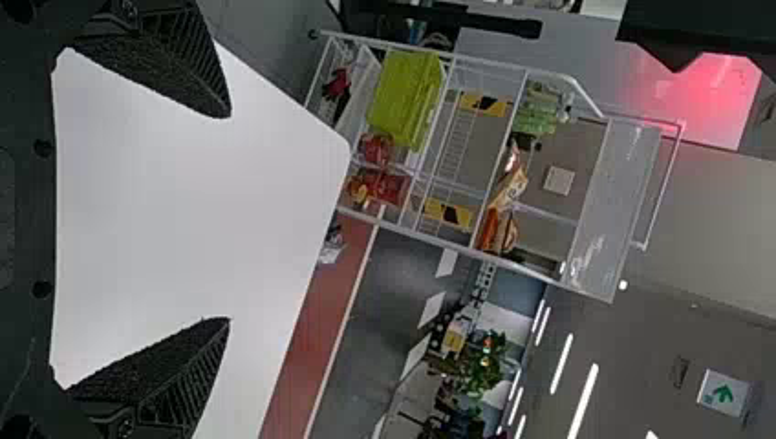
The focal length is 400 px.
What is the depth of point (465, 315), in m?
9.811
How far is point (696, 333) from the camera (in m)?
3.387
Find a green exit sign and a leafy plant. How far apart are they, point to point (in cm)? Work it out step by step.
Green exit sign: pixel (722, 392), depth ≈ 249.3 cm
Leafy plant: pixel (484, 372), depth ≈ 895.1 cm
Offset across the image ≈ 239.6 cm
Depth offset = 895.1 − 249.3 = 645.8 cm
Total distance = √(offset across the image² + depth offset²) = √(239.6² + 645.8²) = 688.8 cm
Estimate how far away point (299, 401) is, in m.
2.899
